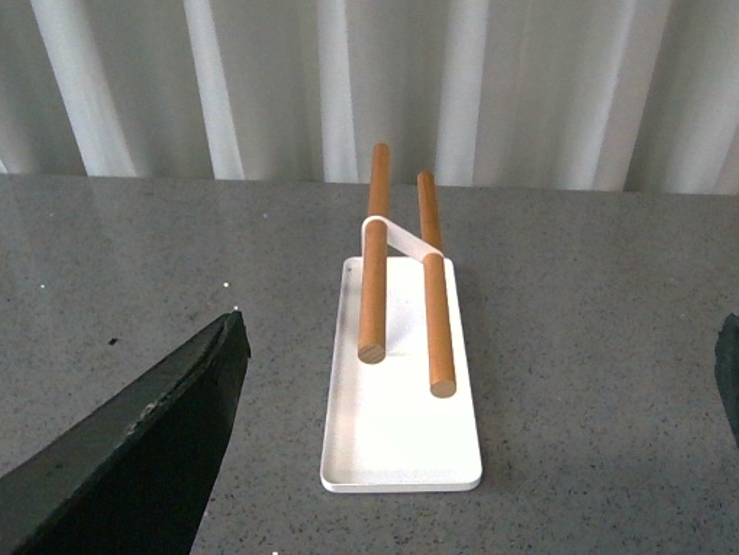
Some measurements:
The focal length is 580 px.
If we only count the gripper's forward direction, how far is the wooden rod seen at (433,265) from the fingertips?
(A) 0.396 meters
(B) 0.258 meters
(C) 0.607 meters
B

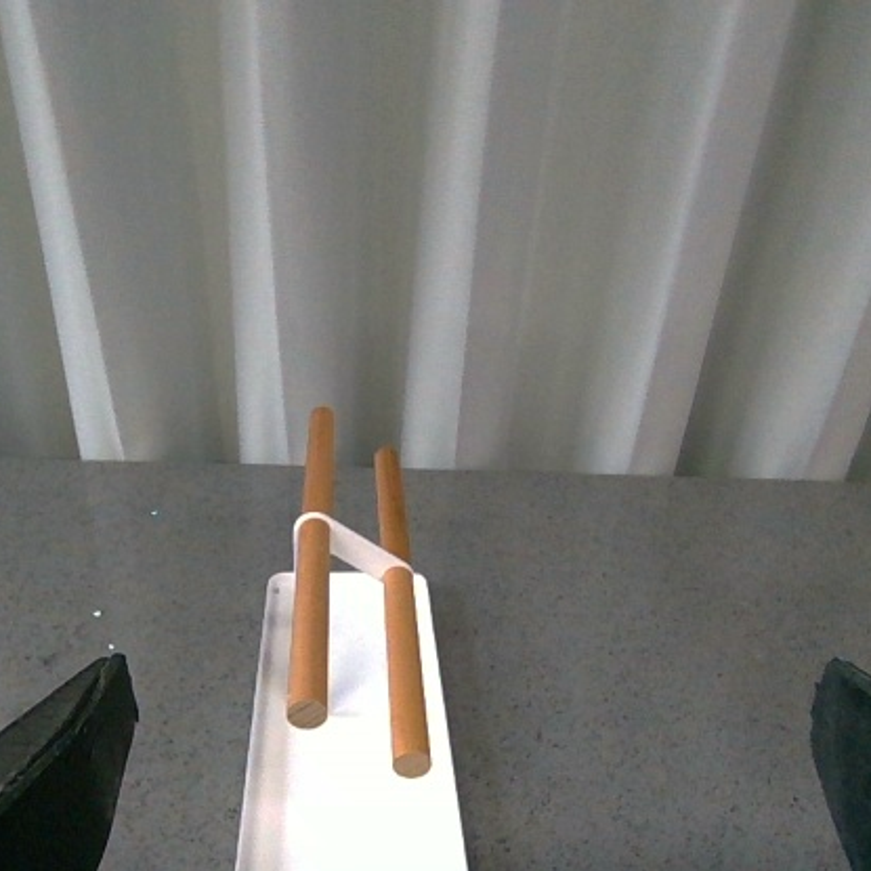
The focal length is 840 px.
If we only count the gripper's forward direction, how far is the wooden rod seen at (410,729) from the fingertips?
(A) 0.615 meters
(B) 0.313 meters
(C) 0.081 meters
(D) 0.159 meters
D

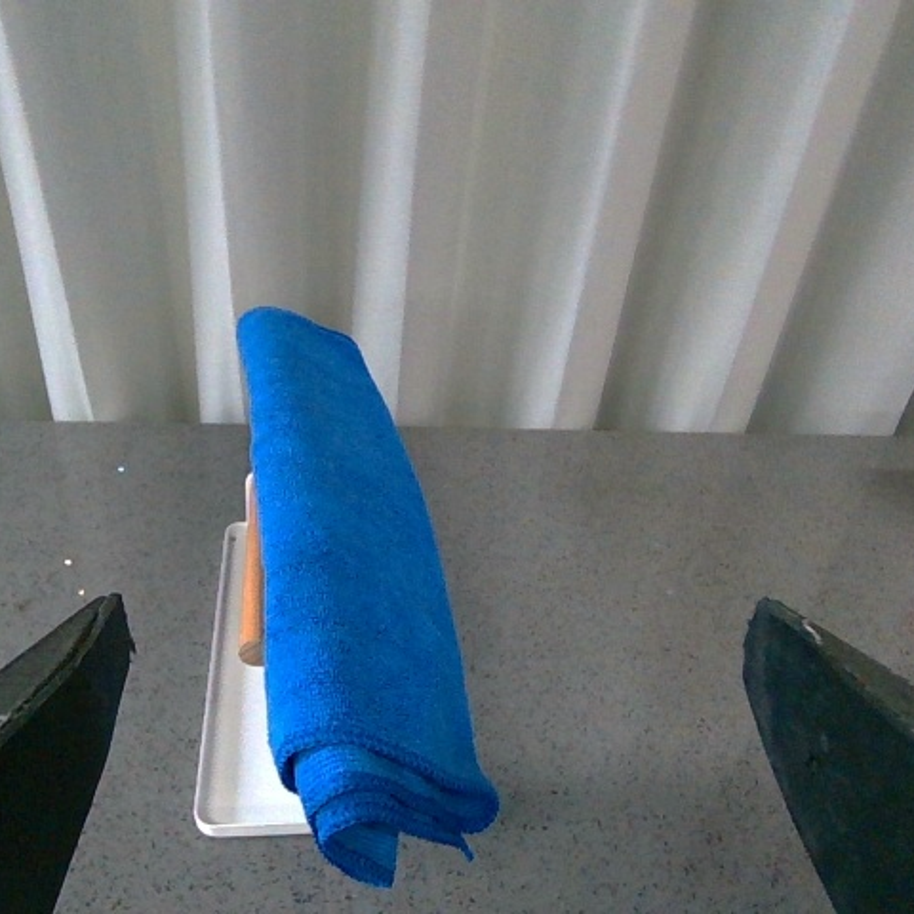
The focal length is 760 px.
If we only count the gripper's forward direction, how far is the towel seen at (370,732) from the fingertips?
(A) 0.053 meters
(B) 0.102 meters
B

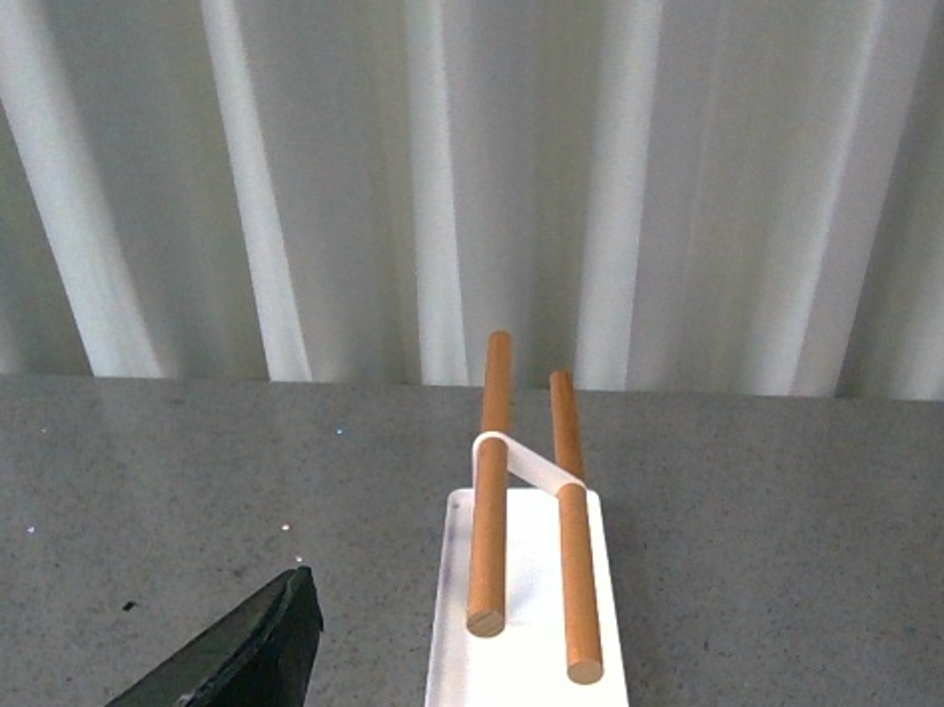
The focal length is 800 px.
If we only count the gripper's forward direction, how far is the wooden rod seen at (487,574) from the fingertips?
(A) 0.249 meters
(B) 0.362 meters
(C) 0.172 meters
C

